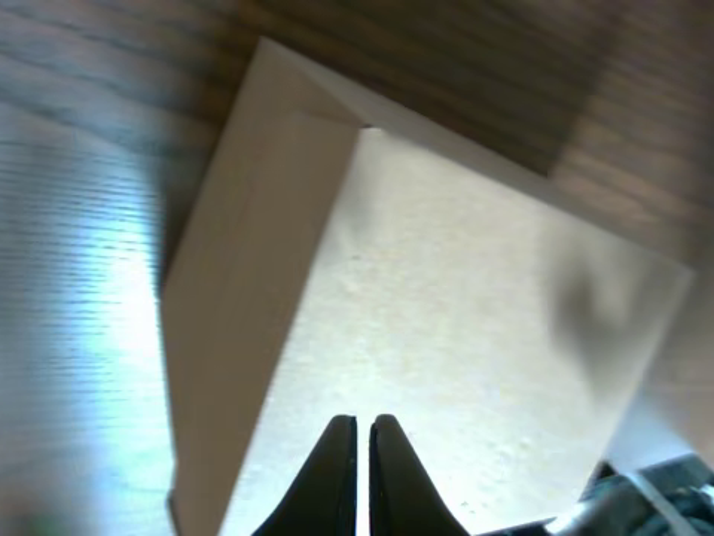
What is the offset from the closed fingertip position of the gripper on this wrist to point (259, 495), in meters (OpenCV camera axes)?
(-0.029, 0.036, 0.052)

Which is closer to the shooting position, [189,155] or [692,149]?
[189,155]

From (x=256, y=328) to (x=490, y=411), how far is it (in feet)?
0.326

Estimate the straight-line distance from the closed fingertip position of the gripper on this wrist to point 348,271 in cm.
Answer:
5.2

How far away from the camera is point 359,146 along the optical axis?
121mm

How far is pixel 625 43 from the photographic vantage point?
254mm

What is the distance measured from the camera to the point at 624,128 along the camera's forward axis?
0.960ft

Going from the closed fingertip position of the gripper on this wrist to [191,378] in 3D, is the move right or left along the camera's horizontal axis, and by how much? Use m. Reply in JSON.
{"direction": "left", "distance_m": 0.064}

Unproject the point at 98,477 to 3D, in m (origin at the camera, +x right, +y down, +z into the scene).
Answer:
(-0.157, 0.127, 0.291)

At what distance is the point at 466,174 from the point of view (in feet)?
0.463

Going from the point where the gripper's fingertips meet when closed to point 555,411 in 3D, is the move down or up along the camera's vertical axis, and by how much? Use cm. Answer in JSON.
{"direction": "down", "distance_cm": 3.0}

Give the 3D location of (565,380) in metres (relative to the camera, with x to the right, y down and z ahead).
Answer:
(0.090, 0.049, 0.207)

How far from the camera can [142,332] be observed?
0.242 metres

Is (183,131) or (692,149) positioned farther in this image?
(692,149)

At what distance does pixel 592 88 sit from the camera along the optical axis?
26.3cm

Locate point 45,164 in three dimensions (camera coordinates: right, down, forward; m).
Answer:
(-0.117, -0.039, 0.180)

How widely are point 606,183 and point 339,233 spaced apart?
0.841ft

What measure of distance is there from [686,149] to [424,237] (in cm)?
28.8

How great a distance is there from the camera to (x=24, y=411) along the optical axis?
0.242 metres

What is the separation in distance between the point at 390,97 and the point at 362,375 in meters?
0.131

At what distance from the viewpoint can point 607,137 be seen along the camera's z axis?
0.955 feet

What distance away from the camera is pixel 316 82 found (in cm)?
14.5

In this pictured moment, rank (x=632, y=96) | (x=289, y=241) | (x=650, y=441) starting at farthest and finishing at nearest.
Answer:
1. (x=650, y=441)
2. (x=632, y=96)
3. (x=289, y=241)

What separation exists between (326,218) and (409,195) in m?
0.025

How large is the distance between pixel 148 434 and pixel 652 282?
281mm

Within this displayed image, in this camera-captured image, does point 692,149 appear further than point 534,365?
Yes

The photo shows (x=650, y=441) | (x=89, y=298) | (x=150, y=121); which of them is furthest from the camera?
(x=650, y=441)
